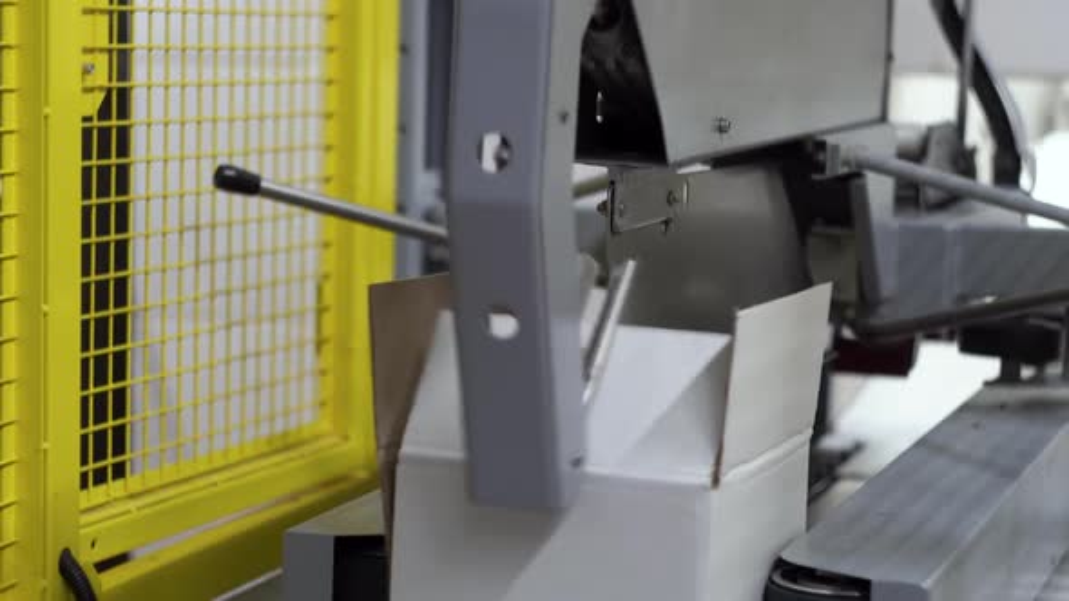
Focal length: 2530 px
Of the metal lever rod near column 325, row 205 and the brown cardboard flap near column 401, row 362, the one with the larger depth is the metal lever rod.
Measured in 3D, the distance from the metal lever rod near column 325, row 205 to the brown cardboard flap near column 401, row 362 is 0.34 metres.
